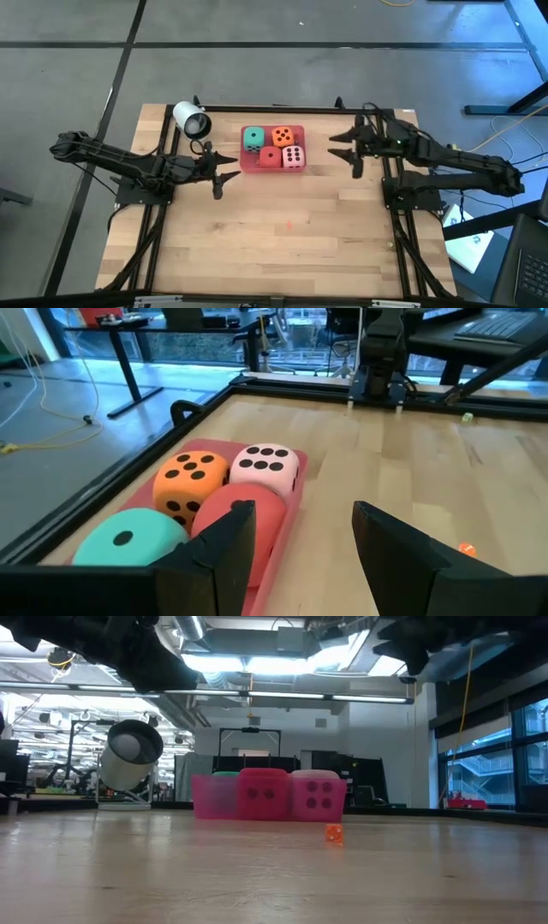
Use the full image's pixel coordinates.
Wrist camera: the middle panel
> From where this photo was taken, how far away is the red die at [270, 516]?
25.8 cm.
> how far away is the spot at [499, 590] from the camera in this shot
Roughly 4.3 cm from the viewpoint.
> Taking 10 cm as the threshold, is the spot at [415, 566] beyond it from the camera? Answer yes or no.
no
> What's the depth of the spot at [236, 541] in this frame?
7.4 cm from the camera.
